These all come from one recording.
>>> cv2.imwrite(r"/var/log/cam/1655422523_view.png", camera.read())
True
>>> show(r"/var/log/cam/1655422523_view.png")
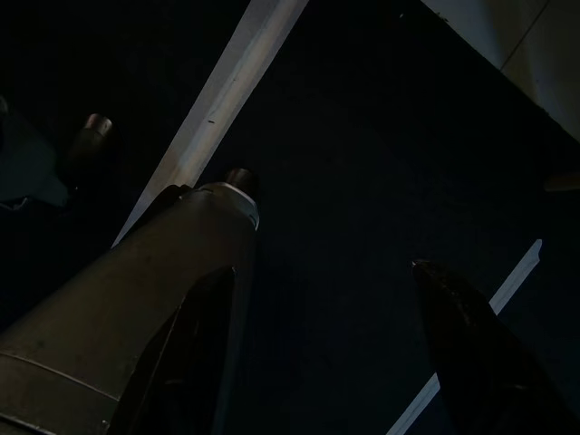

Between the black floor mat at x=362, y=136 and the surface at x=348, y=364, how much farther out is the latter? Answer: 10.9 centimetres
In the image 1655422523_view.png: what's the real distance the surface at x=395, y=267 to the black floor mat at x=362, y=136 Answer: 26.0 centimetres
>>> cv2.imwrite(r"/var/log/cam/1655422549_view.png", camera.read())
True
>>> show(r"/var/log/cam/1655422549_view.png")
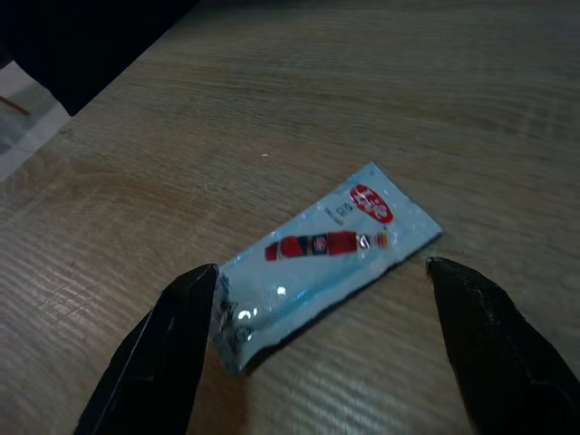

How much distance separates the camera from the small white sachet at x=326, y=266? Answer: 11.2 centimetres
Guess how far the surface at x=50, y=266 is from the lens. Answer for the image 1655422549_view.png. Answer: 15.4 centimetres
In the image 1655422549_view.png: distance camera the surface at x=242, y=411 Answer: 10.2 centimetres
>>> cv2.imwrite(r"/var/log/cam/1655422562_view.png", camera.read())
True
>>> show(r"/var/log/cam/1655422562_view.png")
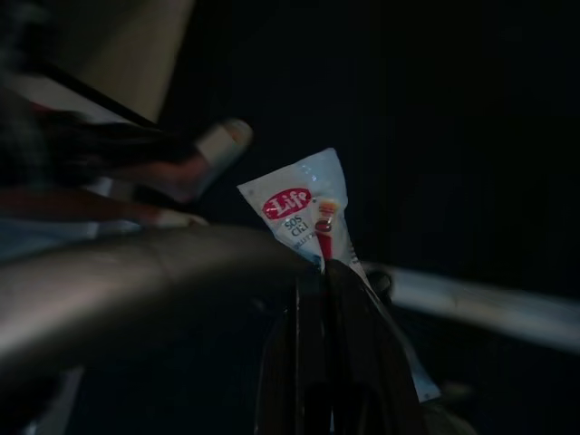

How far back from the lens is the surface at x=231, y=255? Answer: 16.1 centimetres
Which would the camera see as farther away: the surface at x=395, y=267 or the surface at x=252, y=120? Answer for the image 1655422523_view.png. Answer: The surface at x=395, y=267
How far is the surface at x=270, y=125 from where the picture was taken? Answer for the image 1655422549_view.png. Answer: 17.3 centimetres
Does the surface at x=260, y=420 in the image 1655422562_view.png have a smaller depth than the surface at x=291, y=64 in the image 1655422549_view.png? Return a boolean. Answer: True
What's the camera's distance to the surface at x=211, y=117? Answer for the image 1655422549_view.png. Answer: 19.1 centimetres
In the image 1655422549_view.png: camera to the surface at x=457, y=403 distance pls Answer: 9.1 centimetres
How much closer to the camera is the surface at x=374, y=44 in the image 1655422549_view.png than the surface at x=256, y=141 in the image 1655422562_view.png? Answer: 83.1 centimetres
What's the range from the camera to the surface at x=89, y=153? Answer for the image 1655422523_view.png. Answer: 56.7 centimetres
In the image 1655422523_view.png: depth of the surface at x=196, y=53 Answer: 57.0 centimetres
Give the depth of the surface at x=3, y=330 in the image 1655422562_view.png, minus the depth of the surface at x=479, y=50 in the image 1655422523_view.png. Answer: -52.7 centimetres
